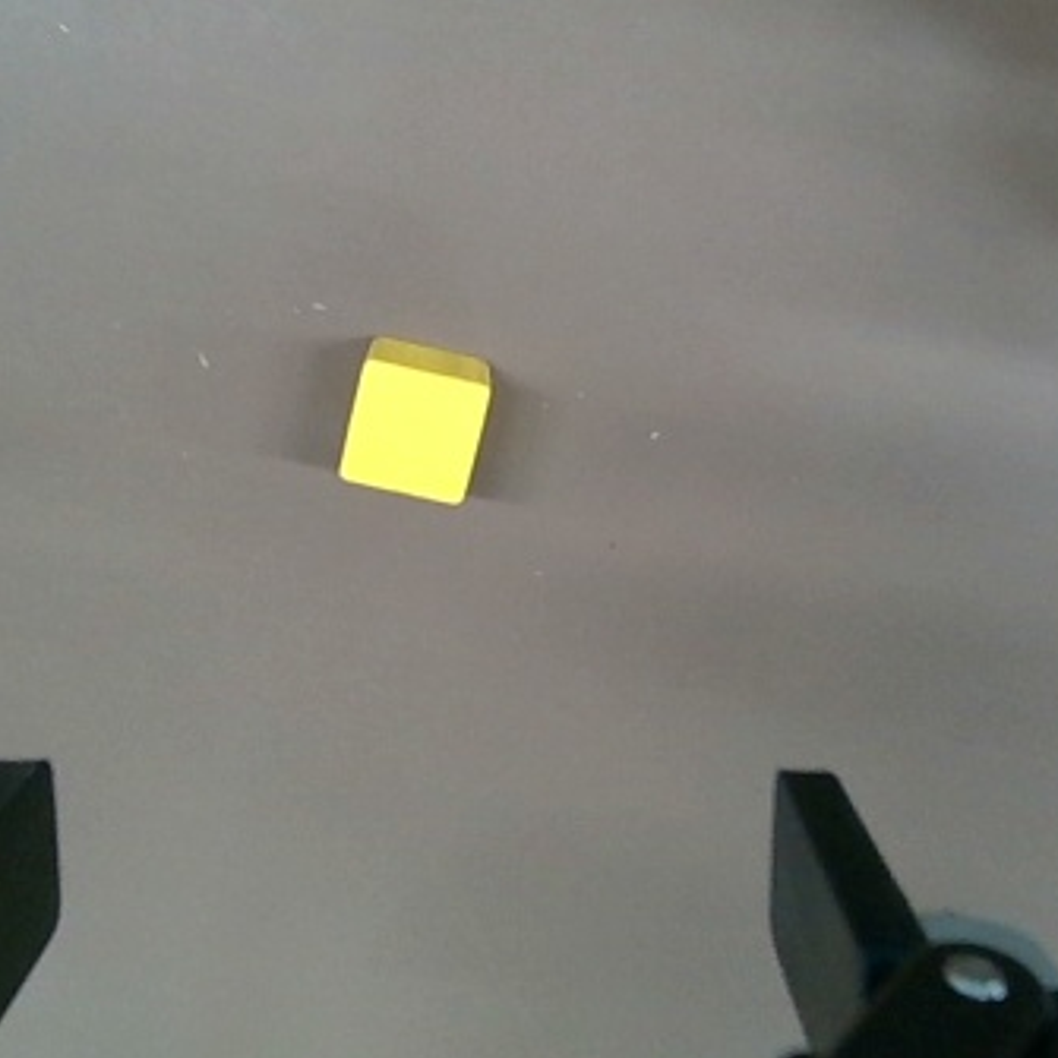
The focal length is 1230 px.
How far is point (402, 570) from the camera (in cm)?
53.5
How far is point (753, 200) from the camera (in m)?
0.51
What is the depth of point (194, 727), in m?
0.55
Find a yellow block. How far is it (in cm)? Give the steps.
Pixel: (418, 412)
Opposite edges: (356, 406), (479, 435)
Size in pixels = √((479 − 356)² + (435 − 406)²) = 126 px
True size ≈ 4.8 cm
Depth = focal length × true size ÷ size in pixels = 1230 × 4.8 ÷ 126 = 46.9 cm
